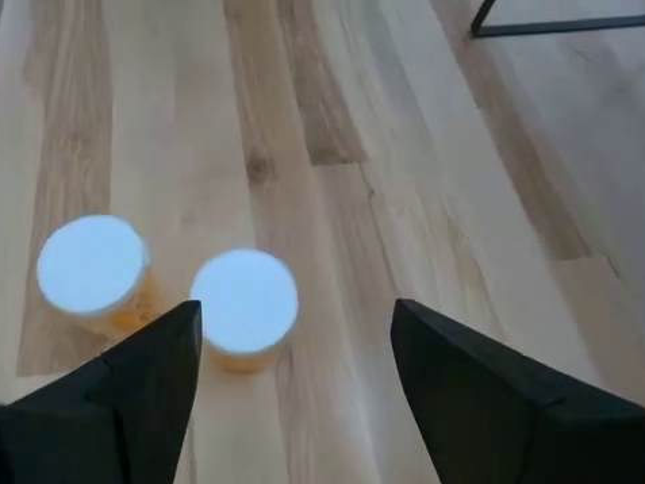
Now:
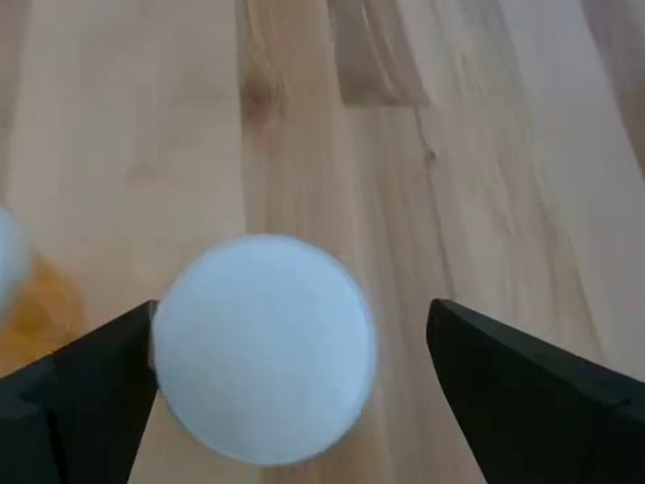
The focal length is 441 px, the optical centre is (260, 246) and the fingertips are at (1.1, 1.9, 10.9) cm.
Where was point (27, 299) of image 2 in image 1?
[143, 289]
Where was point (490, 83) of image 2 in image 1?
[408, 142]
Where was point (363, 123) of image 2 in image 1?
[326, 177]
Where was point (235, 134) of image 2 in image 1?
[245, 192]
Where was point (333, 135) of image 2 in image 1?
[307, 186]
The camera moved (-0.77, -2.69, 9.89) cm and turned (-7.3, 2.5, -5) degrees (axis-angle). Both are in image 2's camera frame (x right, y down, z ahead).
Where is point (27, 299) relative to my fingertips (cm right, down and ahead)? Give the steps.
In image 1: (143, 289)
Lens distortion: small
With the camera's turn undone = (143, 289) rotated by (7.3, -2.5, 5) degrees = (122, 222)
Disparity in x = 122 − 27 = 95 px
Pixels from centre = 122 − 260 = -138 px
Depth = (focal length × move right − pixels from centre × move ahead) ÷ disparity = (441 × (-0.77) − (-138) × 9.89) ÷ 95 = (-339.57 − (-1364.82)) ÷ 95 = 1025.25 ÷ 95 = 10.8 cm
Right of the camera = (x − centre x) × depth ÷ focal length = (27 − 260) × 10.8 ÷ 441 = -5.7 cm
Down from the camera = (y − centre y) × depth ÷ focal length = (299 − 246) × 10.8 ÷ 441 = 1.3 cm
From the fingertips = (right, down, depth) − fingertips = (-5.7, 1.3, 10.8) − (1.1, 1.9, 10.9) = (-6.8, -0.6, -0.1) cm
Between the fingers? no
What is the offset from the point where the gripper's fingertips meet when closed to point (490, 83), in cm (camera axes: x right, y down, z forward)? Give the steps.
In image 1: (408, 142)
Lens distortion: small
With the camera's turn undone = (408, 142) rotated by (7.3, -2.5, 5) degrees = (403, 96)
Disparity in x = 403 − 490 = -87 px
Pixels from centre = 403 − 260 = 143 px
Depth = (focal length × move right − pixels from centre × move ahead) ÷ disparity = (441 × (-0.77) − 143 × 9.89) ÷ (-87) = (-339.57 − 1414.27) ÷ (-87) = -1753.84 ÷ (-87) = 20.2 cm
Right of the camera = (x − centre x) × depth ÷ focal length = (490 − 260) × 20.2 ÷ 441 = 10.5 cm
Down from the camera = (y − centre y) × depth ÷ focal length = (83 − 246) × 20.2 ÷ 441 = -7.5 cm
From the fingertips = (right, down, depth) − fingertips = (10.5, -7.5, 20.2) − (1.1, 1.9, 10.9) = (9.4, -9.4, 9.3) cm
Between the fingers? no
